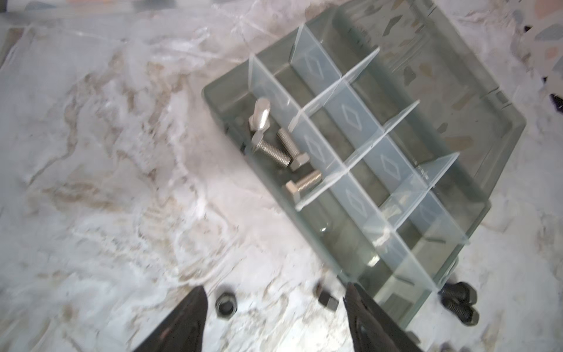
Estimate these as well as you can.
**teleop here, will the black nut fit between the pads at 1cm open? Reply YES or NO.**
NO.

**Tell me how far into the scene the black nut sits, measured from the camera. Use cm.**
~21cm.

